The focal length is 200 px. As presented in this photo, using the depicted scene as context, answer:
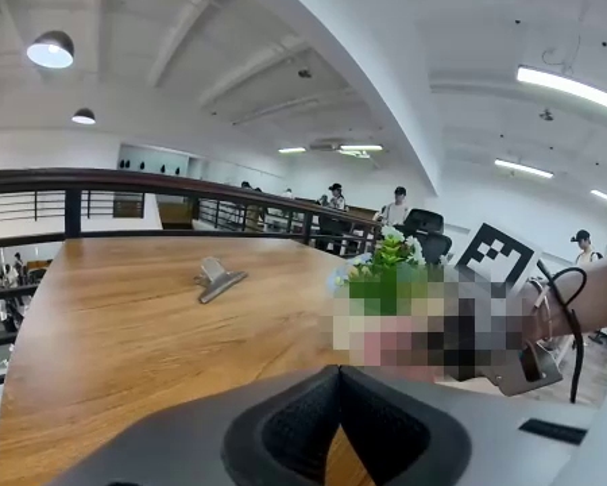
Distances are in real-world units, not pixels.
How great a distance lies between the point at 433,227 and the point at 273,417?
1707 millimetres

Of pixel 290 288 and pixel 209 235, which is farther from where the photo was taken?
pixel 209 235

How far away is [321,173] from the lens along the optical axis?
5956 millimetres

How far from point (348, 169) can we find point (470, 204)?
3353 millimetres

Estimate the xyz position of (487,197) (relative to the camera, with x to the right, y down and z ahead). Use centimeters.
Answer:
(437.1, -124.4, 372.5)

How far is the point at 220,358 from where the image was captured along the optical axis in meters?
0.215

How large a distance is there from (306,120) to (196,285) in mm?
5438

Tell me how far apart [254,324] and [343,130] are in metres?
5.542

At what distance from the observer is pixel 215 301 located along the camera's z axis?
34.4 centimetres

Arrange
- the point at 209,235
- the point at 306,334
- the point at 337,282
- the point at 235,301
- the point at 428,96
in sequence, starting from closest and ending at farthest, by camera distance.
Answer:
the point at 337,282 → the point at 306,334 → the point at 235,301 → the point at 209,235 → the point at 428,96

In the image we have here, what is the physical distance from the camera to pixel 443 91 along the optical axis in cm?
237.9

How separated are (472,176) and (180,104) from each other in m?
7.466

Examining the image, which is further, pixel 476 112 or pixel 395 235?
pixel 476 112

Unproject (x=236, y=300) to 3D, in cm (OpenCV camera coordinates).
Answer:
(-12.4, 10.3, 36.3)

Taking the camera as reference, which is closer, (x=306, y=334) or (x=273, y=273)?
(x=306, y=334)

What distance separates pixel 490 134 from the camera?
2809 mm

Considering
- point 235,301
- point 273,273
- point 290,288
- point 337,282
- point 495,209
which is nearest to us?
point 337,282

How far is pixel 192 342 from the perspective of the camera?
232 mm

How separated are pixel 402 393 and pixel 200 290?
390 millimetres

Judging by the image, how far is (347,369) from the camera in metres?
0.089

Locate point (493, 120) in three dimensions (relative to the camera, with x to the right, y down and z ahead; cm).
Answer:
(323.4, -234.3, 245.9)

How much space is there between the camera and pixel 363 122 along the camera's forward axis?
165.10 inches

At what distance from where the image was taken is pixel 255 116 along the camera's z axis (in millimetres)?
4966
